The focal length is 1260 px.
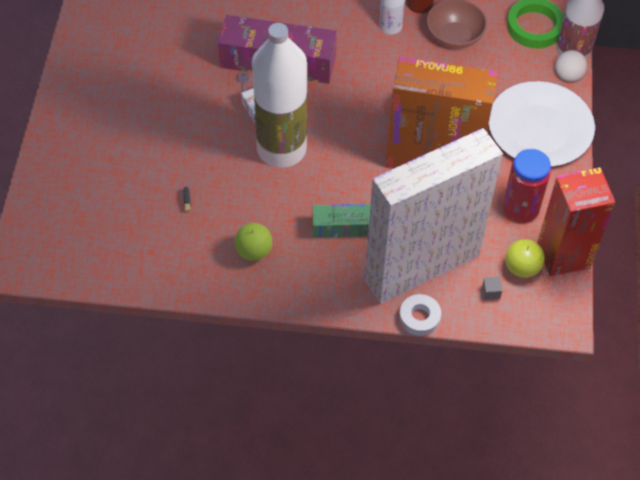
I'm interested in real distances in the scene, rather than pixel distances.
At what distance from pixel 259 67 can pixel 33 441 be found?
4.274ft

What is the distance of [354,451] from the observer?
9.584 ft

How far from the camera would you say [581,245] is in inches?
80.24

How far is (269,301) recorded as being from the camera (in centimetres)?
207.6

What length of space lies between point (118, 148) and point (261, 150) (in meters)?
0.258

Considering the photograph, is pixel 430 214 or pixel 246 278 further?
pixel 246 278

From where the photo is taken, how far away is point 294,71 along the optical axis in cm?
202.0

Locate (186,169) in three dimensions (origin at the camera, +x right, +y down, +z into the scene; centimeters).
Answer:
(-23.5, -12.4, 221.5)

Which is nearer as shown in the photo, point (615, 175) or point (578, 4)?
point (578, 4)

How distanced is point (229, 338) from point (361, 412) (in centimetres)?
37.3

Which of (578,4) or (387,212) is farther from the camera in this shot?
(578,4)

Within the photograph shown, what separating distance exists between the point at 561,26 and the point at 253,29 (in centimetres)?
56.8

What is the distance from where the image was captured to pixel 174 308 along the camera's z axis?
2068 millimetres

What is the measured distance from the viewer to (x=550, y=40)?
235.5 centimetres

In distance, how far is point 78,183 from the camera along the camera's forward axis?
2197mm

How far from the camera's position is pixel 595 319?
3110 mm

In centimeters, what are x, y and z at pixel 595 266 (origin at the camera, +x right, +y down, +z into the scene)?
(69.7, 6.7, 319.0)
